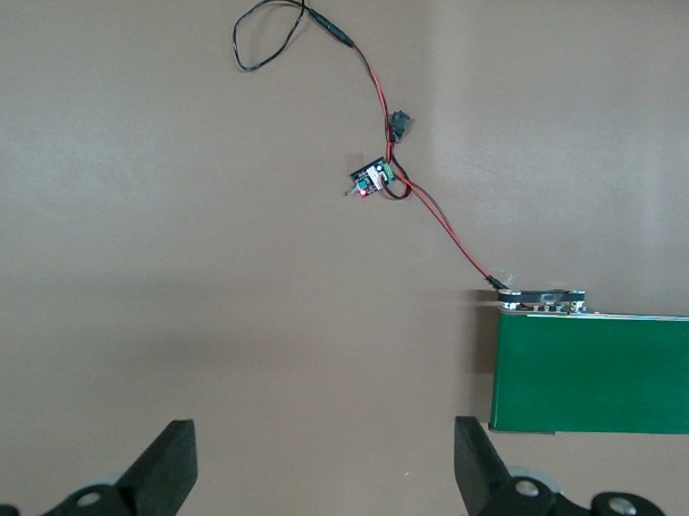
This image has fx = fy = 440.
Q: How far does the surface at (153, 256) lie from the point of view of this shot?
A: It's roughly 23.2 inches from the lens.
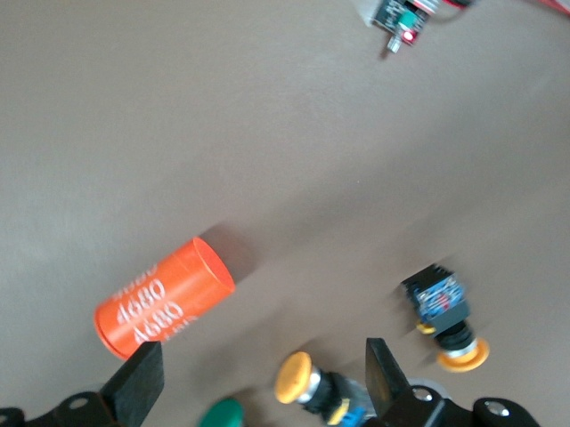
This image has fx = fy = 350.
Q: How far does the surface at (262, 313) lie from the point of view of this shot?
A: It's roughly 10.6 inches from the lens.
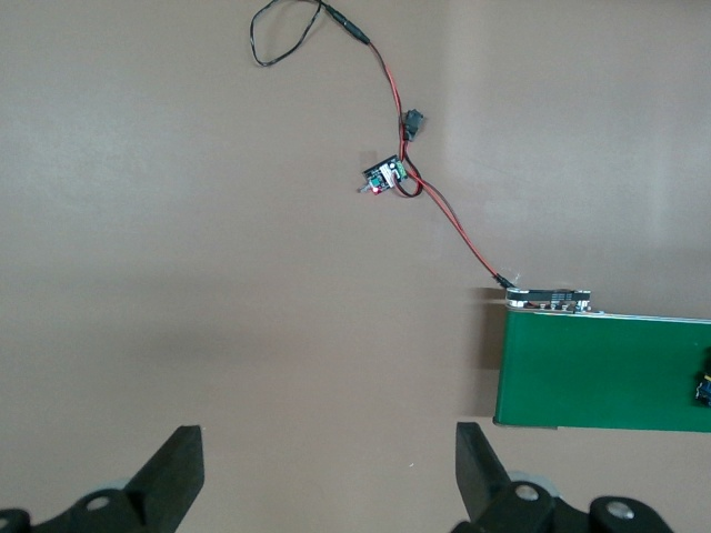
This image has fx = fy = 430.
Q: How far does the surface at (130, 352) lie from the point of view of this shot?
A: It's roughly 23.4 inches from the lens.
